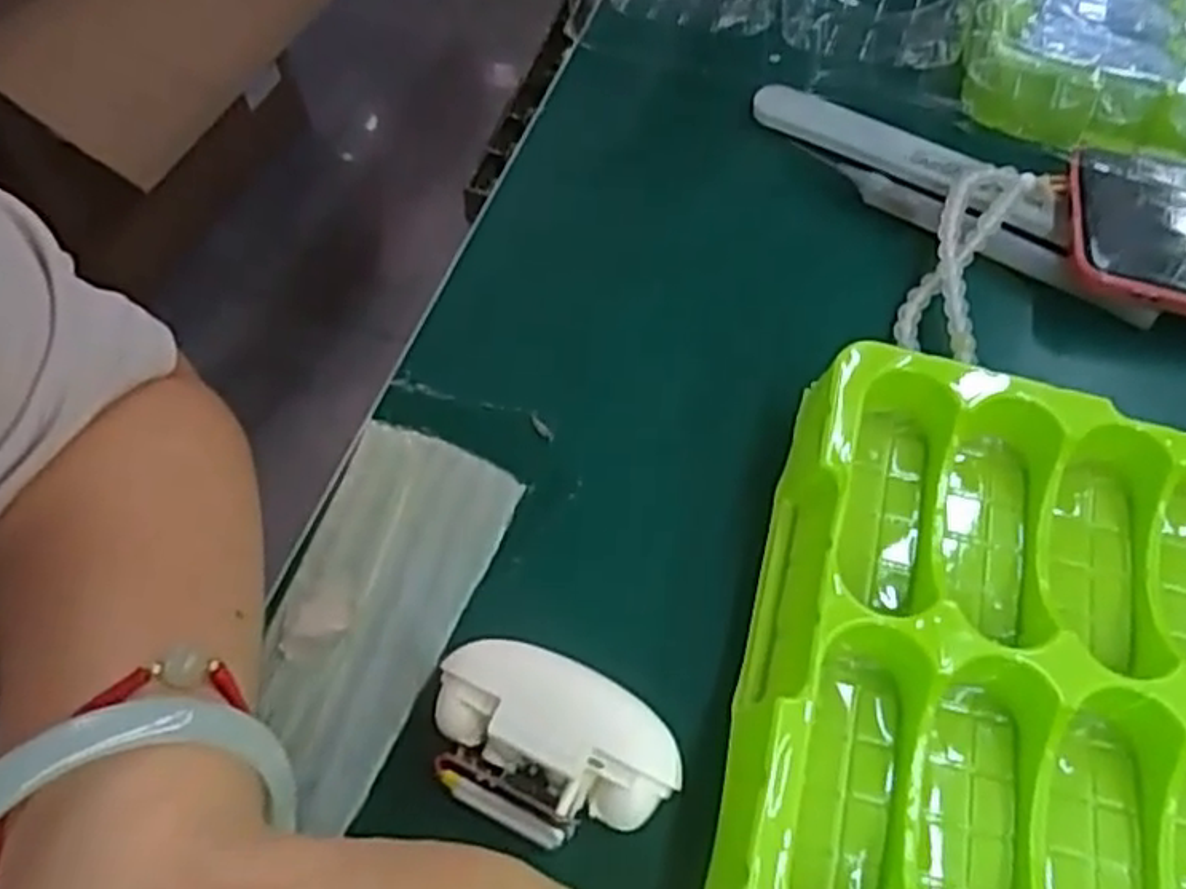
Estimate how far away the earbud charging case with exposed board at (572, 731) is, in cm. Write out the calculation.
Opposite edges: (436, 760), (681, 759)
Real size ≈ 6.2 cm
Size in pixels = sqrt((681 - 436)^2 + (760 - 759)^2) = 245 px
Focal length ≈ 950 px
Distance from the camera = focal length * real size / size in pixels = 950 * 6.2 / 245 = 24.0 cm
